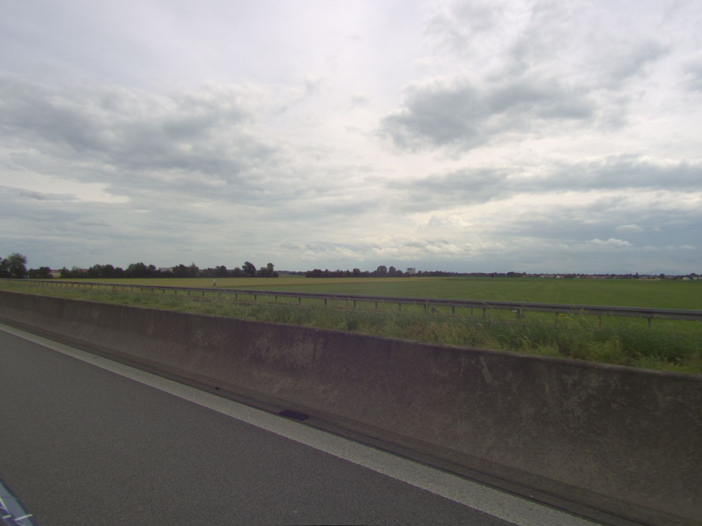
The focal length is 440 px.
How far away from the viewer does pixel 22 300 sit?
12.0 metres

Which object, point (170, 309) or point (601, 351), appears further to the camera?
point (170, 309)

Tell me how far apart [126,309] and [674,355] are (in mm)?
7634

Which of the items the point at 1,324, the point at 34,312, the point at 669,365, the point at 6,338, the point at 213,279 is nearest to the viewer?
the point at 669,365

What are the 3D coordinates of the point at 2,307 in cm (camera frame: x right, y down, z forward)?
(-1101, 139, 1341)

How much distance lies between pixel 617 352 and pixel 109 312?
806cm

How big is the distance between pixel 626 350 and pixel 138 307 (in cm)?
796

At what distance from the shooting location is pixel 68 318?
947cm

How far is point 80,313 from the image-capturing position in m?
9.00

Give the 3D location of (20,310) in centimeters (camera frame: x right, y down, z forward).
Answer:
(-928, 129, 1196)

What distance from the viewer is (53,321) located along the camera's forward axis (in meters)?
9.98

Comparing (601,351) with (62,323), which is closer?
(601,351)

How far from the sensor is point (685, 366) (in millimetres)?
2981

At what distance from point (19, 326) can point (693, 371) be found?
13.8 m

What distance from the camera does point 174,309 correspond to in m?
7.41

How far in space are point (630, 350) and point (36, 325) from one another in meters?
12.1

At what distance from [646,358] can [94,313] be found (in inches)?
353

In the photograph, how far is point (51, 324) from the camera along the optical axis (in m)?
9.84

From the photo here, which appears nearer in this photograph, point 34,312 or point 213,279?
point 34,312

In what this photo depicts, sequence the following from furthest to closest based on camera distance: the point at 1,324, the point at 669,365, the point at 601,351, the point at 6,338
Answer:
the point at 1,324 → the point at 6,338 → the point at 601,351 → the point at 669,365

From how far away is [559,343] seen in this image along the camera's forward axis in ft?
12.8

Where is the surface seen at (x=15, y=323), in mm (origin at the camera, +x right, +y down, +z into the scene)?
(-9071, 1582, 11498)

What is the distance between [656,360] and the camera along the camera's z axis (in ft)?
10.7
